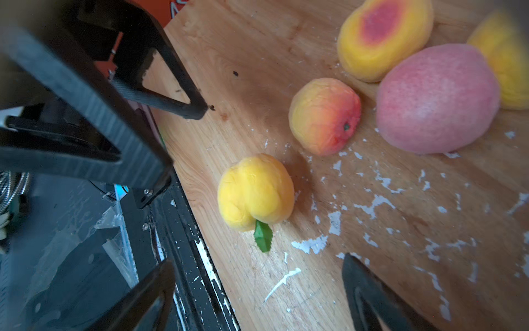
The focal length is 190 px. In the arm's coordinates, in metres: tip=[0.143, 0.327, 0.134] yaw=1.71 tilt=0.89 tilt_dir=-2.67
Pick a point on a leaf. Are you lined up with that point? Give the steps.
Leaf: at (263, 237)
Where the gripper would land if it went straight down: (302, 251)
Offset right in the image: about -0.025 m
Offset up in the image: about 0.014 m
Image right, in the arm's axes = (cos(yaw), sin(yaw)) = (cos(1.71), sin(1.71)) = (-0.139, 0.990)
Image up, in the arm's axes = (-sin(yaw), cos(yaw)) = (-0.990, -0.139)
Move = offset right * image right + offset up * image up = -0.025 * (-0.139, 0.990) + 0.014 * (-0.990, -0.139) = (-0.010, -0.027) m
New position = tip + move = (0.143, 0.327) + (-0.010, -0.027) = (0.133, 0.300) m
Length of the move = sqrt((-0.010)^2 + (-0.027)^2) = 0.029 m
Lined up (within 0.02 m)? 0.029 >= 0.02, so no
